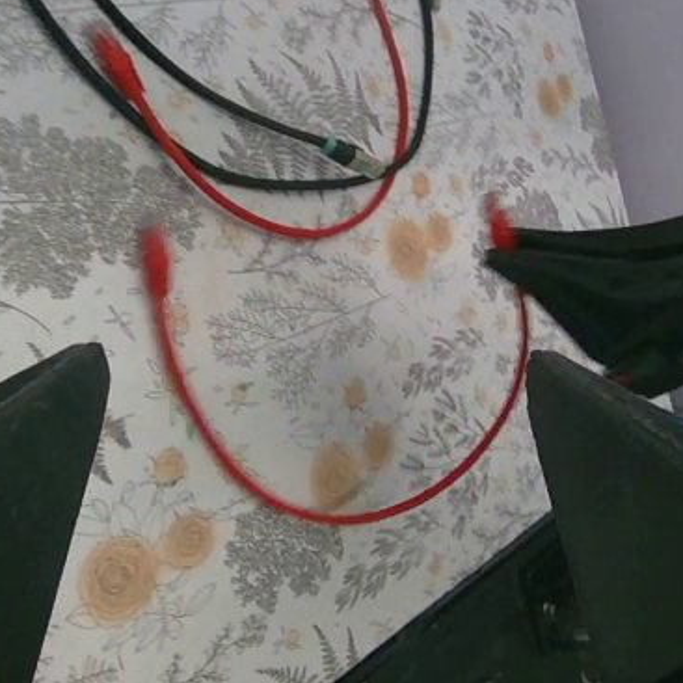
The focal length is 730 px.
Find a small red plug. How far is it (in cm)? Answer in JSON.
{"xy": [155, 248], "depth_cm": 38.7}
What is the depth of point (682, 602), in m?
0.084
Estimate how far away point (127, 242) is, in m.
0.378
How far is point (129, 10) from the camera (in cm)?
40.1
